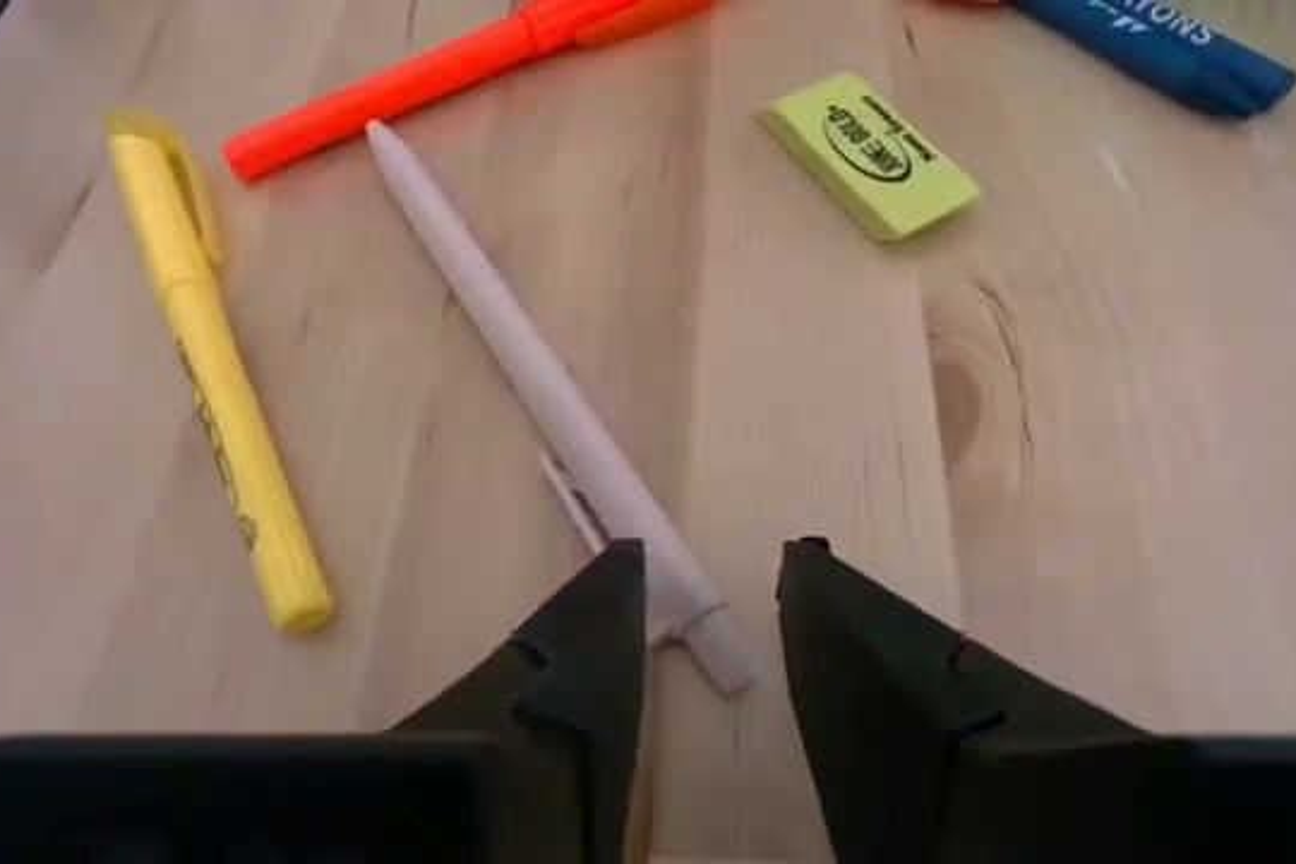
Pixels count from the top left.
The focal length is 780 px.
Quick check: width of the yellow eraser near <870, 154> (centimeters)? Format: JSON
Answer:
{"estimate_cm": 2.2}
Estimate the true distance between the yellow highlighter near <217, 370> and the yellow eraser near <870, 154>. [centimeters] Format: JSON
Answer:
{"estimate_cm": 13.1}
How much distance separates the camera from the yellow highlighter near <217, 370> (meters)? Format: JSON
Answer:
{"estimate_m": 0.142}
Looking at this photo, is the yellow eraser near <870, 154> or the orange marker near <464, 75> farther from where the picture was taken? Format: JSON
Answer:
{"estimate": "orange marker"}
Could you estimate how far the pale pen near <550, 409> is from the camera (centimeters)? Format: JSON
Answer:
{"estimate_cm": 13.5}
